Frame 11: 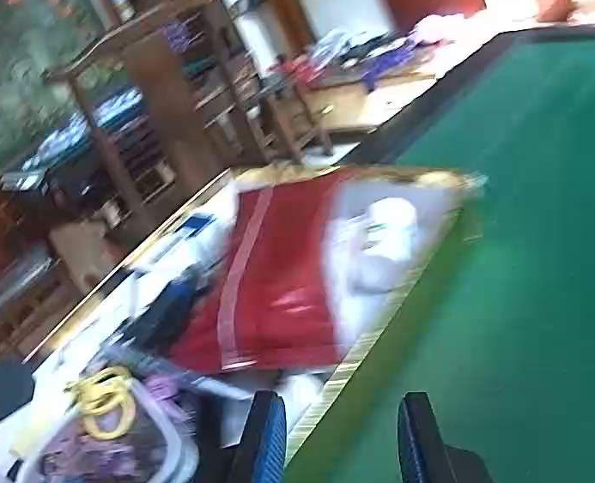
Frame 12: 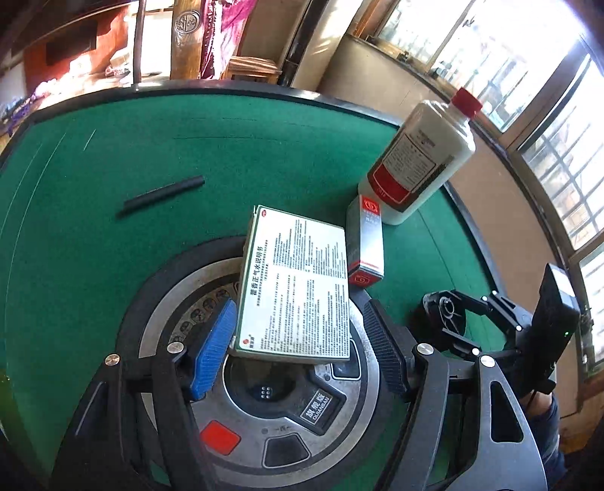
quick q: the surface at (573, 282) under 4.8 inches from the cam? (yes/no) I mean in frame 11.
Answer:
No
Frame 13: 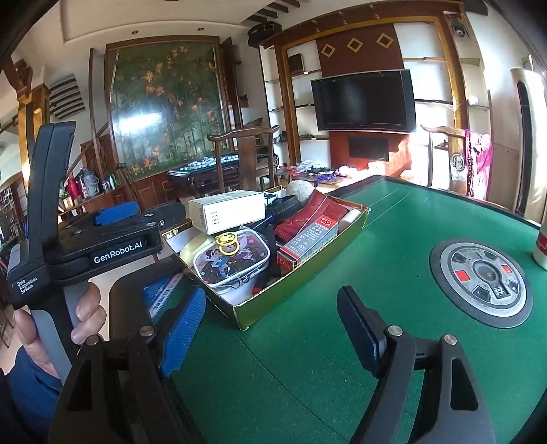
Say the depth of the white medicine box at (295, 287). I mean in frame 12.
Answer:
5.5 inches
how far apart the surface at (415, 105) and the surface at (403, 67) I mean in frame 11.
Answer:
70.1 inches
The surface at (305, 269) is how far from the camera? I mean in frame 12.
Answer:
5.9 inches
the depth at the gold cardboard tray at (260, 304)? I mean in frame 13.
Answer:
8.4 inches
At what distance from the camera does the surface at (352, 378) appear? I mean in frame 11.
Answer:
9.2 inches
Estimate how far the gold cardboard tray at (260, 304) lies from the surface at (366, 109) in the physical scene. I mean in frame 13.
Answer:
93.4 inches
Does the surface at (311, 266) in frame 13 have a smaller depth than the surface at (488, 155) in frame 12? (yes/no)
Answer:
Yes
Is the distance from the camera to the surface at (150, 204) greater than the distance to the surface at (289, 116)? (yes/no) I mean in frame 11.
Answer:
No
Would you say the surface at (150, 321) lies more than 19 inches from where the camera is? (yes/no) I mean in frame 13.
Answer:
No
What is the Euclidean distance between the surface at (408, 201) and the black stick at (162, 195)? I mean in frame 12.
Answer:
9.9 inches
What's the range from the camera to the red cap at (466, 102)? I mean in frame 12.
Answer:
5.8 inches
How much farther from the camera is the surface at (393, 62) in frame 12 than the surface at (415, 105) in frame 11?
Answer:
17.3 inches
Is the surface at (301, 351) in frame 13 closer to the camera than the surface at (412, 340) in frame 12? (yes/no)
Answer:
No
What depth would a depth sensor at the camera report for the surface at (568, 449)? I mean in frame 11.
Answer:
7.3 inches
